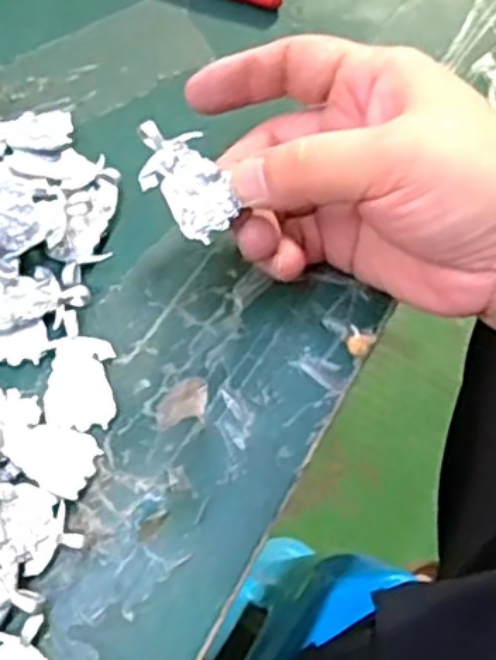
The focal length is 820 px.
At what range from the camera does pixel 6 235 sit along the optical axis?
0.978 feet

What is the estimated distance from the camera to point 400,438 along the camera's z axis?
1.034 m

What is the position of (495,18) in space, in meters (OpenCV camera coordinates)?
(0.105, -0.132, 0.365)

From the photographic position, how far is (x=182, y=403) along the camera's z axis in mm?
294

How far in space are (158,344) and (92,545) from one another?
7.7 cm

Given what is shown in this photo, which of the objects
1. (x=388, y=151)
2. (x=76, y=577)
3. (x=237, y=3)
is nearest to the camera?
(x=388, y=151)

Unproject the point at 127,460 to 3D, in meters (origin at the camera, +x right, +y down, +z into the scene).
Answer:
(-0.042, 0.046, 0.284)

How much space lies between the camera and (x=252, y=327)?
307 mm

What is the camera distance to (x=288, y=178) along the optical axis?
0.258 metres

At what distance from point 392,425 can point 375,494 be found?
0.294 feet

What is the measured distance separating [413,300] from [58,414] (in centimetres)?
13.0

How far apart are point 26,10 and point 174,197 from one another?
0.488 ft

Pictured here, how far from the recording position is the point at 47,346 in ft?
0.974

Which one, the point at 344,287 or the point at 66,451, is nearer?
the point at 66,451

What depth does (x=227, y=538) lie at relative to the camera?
277 mm

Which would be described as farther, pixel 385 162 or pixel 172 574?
pixel 172 574

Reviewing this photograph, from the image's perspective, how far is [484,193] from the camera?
0.806 ft

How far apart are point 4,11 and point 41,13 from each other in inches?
0.61

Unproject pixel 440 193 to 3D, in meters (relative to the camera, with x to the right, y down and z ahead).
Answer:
(0.056, -0.039, 0.244)

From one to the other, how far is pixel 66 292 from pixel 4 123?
0.078 meters

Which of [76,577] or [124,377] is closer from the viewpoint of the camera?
[76,577]

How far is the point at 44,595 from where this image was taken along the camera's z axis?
0.868 ft

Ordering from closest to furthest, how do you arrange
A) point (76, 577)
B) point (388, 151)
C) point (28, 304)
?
point (388, 151) < point (76, 577) < point (28, 304)
